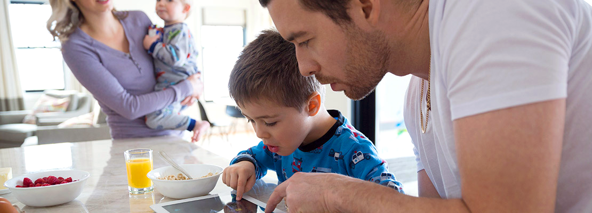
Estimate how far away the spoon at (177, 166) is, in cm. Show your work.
Opposite edges: (158, 151), (190, 179)
Physical size parallel to the image plane ≈ 11.6 cm
Apparent size = √((190 − 158)² + (179 − 151)²) = 43 px
Focal length ≈ 450 px
Depth = focal length × physical size / apparent size = 450 × 11.6 / 43 = 121.4 cm
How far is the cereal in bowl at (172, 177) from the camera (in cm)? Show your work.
Opposite edges: (157, 178), (187, 176)
Physical size parallel to the image plane ≈ 8.0 cm
Apparent size = √((187 − 157)² + (178 − 176)²) = 30 px
Depth = focal length × physical size / apparent size = 450 × 8.0 / 30 = 120.0 cm
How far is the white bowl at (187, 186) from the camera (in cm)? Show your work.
Opposite edges: (148, 178), (223, 169)
Physical size parallel to the image plane ≈ 18.7 cm
Apparent size = √((223 − 148)² + (178 − 169)²) = 76 px
Depth = focal length × physical size / apparent size = 450 × 18.7 / 76 = 110.7 cm
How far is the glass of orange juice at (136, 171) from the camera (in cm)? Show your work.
Opposite edges: (137, 148), (139, 194)
Physical size parallel to the image plane ≈ 12.2 cm
Apparent size = √((139 − 137)² + (194 − 148)²) = 46 px
Depth = focal length × physical size / apparent size = 450 × 12.2 / 46 = 119.3 cm
